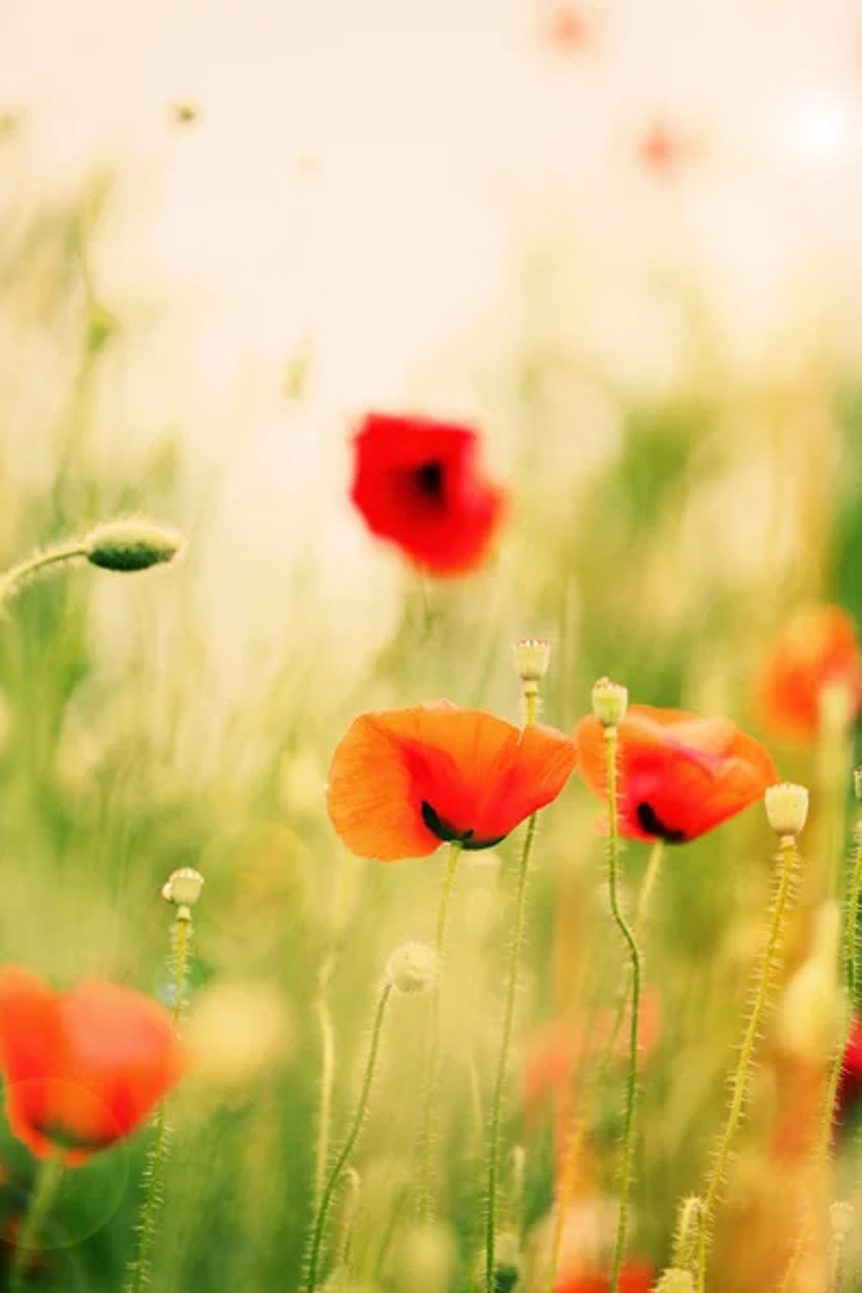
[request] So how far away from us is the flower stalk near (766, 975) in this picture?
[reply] 582 mm
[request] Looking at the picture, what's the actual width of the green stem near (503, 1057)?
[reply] 2 mm
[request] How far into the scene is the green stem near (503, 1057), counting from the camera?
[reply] 576 mm
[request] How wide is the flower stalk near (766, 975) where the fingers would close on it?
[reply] 2 mm
